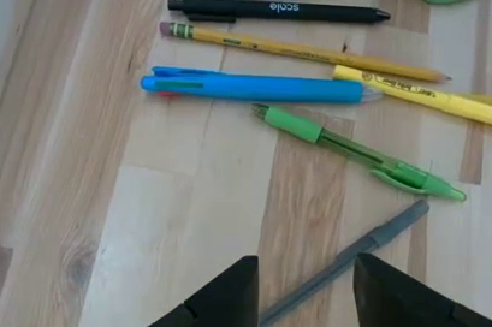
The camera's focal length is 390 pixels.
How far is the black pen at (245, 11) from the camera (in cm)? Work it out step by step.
Actual size ≈ 14.6 cm
Endpoints: (168, 8), (389, 17)
Apparent size = √((389 − 168)² + (17 − 8)²) = 221 px
Depth = focal length × actual size / apparent size = 390 × 14.6 / 221 = 25.8 cm
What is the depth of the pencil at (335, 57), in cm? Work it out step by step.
Actual size ≈ 19.2 cm
Endpoints: (159, 27), (449, 77)
Apparent size = √((449 − 159)² + (77 − 27)²) = 294 px
Depth = focal length × actual size / apparent size = 390 × 19.2 / 294 = 25.5 cm
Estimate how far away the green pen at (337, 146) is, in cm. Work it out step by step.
Actual size ≈ 14.0 cm
Endpoints: (253, 108), (457, 200)
Apparent size = √((457 − 253)² + (200 − 108)²) = 224 px
Depth = focal length × actual size / apparent size = 390 × 14.0 / 224 = 24.4 cm
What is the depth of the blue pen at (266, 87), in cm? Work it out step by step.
Actual size ≈ 14.8 cm
Endpoints: (142, 79), (380, 96)
Apparent size = √((380 − 142)² + (96 − 79)²) = 239 px
Depth = focal length × actual size / apparent size = 390 × 14.8 / 239 = 24.2 cm
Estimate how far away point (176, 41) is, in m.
0.246
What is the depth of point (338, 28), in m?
0.260
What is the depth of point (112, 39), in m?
0.242
